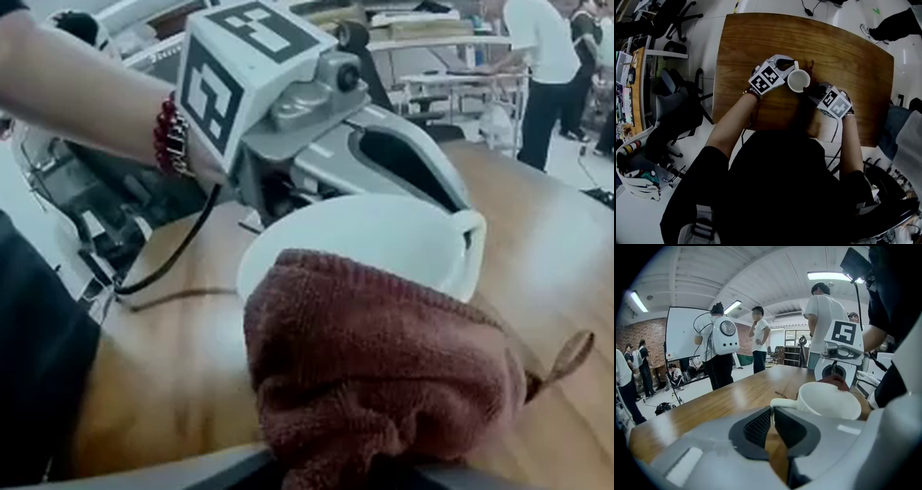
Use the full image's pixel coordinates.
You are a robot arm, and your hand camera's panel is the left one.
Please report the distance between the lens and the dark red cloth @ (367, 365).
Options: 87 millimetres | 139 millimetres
87 millimetres
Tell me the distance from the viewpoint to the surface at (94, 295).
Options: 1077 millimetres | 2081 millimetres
2081 millimetres
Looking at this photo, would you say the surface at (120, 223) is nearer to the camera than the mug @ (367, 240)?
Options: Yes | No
No
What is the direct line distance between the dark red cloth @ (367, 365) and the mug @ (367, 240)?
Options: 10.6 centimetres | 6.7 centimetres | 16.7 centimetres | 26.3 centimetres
6.7 centimetres
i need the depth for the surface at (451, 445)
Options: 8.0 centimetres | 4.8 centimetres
8.0 centimetres
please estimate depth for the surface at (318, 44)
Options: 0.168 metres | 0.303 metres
0.168 metres
